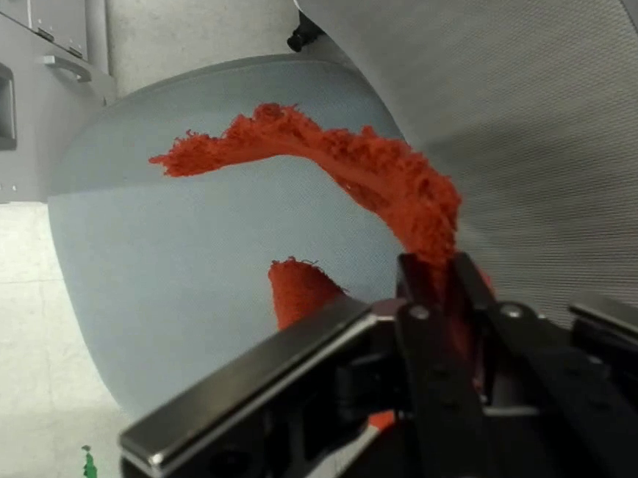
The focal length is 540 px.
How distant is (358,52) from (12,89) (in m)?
0.508

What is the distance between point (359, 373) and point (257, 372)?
2.8 centimetres

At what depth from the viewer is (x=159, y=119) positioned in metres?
0.689

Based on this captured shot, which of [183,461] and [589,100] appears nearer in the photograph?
[183,461]

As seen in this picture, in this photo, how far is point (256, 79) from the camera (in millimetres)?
674

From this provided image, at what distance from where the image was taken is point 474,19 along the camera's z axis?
36.3cm

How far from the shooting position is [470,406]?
0.087 m

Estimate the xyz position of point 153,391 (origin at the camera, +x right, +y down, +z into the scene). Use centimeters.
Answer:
(-22.1, 20.4, 73.4)

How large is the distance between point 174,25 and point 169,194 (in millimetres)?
579

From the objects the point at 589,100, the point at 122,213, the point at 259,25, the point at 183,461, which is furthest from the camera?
the point at 259,25

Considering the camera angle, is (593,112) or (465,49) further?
(465,49)

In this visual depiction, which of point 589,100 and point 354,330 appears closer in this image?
point 354,330

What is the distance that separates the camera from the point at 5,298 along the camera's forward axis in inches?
46.69

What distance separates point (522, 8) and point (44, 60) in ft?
2.420

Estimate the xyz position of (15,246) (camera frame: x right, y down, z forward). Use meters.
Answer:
(-0.642, 0.015, 1.178)

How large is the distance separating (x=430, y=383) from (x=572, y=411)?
0.076ft

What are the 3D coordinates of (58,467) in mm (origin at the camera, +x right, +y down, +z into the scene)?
(-573, 505, 1223)

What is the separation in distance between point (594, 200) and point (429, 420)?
30.5 cm

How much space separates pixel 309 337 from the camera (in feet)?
0.371

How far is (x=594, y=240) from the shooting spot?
34.7cm

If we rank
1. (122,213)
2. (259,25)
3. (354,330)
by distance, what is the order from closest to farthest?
(354,330) → (122,213) → (259,25)

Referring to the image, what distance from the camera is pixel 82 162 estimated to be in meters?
0.712

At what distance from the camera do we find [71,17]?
0.924m
